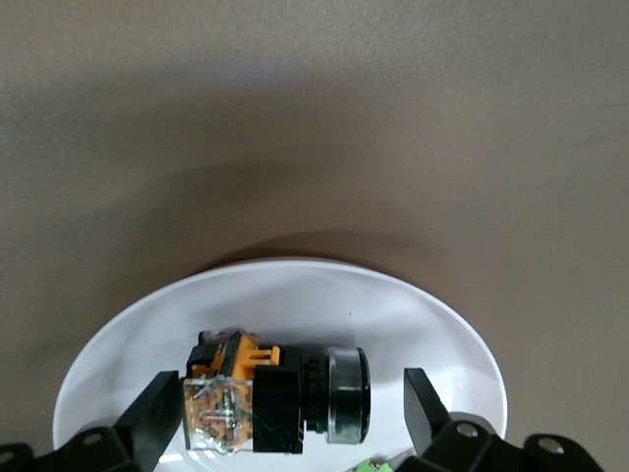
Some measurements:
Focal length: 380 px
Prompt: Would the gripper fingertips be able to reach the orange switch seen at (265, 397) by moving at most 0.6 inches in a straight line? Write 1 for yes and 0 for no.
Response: 0

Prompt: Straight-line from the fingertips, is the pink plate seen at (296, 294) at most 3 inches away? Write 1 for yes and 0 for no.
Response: 1

